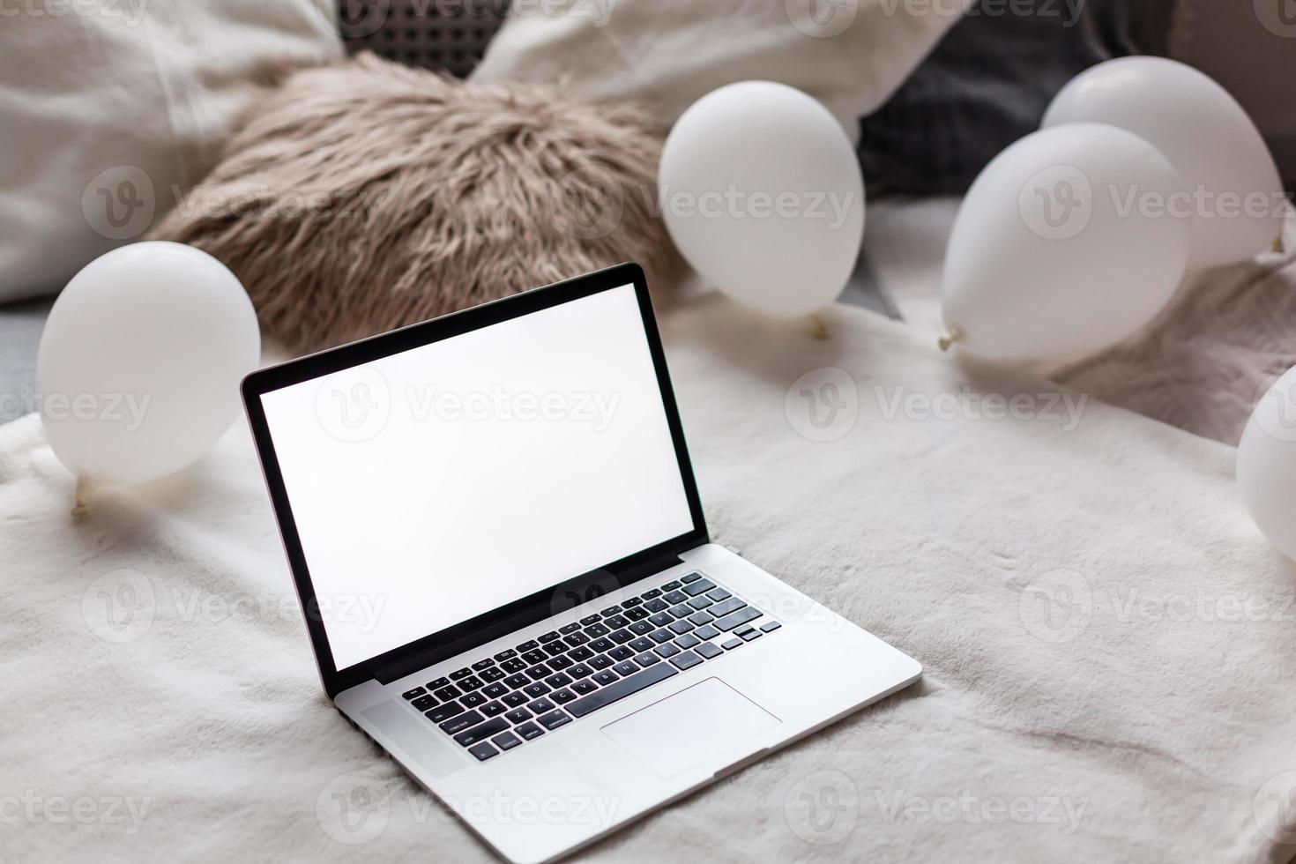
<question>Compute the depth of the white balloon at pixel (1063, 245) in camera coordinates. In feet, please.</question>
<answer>5.4</answer>
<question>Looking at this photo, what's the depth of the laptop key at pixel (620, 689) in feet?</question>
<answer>4.3</answer>
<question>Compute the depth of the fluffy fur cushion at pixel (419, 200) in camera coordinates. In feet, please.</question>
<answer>5.7</answer>
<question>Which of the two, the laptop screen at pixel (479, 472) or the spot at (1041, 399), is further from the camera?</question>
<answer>spot at (1041, 399)</answer>
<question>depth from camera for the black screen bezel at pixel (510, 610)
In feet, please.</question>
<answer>4.5</answer>
